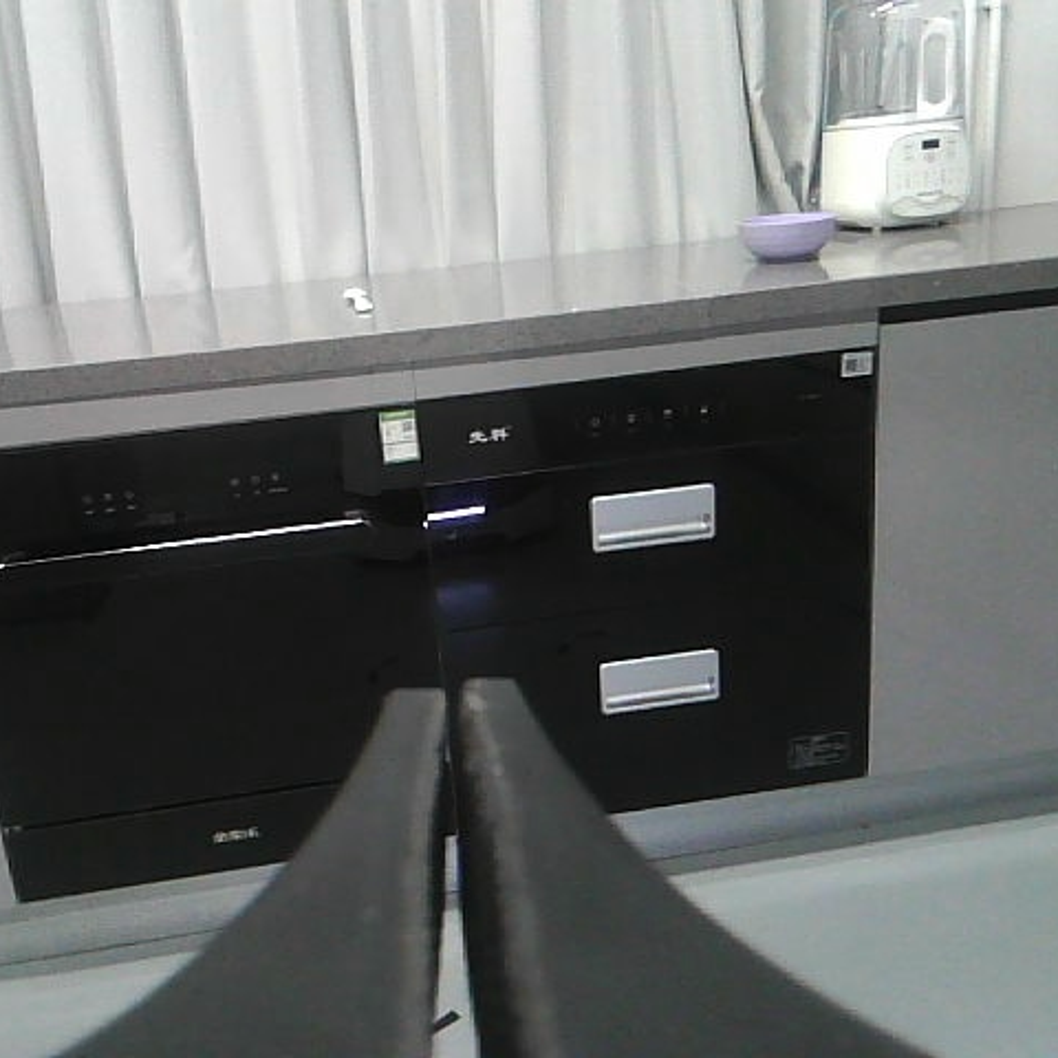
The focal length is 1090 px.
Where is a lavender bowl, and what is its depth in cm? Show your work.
Position in the image: (785, 236)
Opposite edges: (744, 240), (834, 235)
Span in the image = sqrt((834 - 744)**2 + (240 - 235)**2) = 90 px
Physical span ~ 12.0 cm
Distance from the camera = focal length * physical span / span in the image = 1090 * 12.0 / 90 = 145.3 cm
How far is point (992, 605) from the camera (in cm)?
151.7
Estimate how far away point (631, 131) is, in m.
1.88
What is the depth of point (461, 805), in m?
0.11
